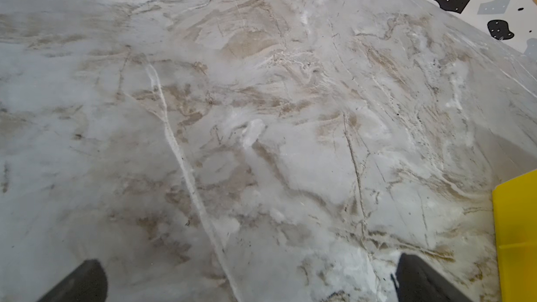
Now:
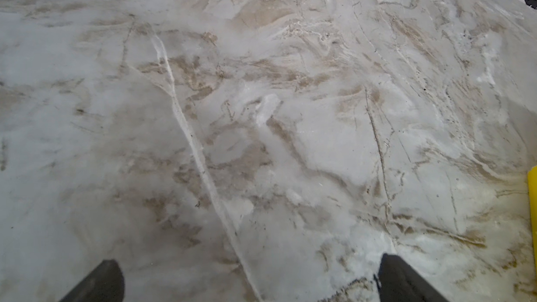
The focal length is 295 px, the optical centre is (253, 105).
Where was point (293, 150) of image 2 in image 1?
[276, 171]
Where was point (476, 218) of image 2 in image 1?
[445, 234]
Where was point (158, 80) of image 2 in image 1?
[152, 107]
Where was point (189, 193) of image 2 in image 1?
[179, 212]
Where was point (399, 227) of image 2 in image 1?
[374, 243]
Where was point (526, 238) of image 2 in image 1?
[491, 252]
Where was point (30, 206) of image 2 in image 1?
[30, 226]
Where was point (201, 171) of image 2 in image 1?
[191, 192]
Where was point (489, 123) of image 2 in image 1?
[457, 145]
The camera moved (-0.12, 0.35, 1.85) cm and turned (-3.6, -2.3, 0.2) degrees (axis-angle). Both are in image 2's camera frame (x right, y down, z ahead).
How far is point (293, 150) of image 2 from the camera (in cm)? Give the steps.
Match in image 1: (276, 171)
Lens distortion: small
Without the rotation = (276, 171) rotated by (3.6, 2.3, -0.2) degrees = (288, 152)
Parallax in x = 288 − 293 = -5 px, too small to triangulate
Estimated depth ≈ 20.7 cm
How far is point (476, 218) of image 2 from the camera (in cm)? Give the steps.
Match in image 1: (445, 234)
Lens distortion: small, but non-square pixels can throw off triangulation
Estimated depth ≈ 22.5 cm
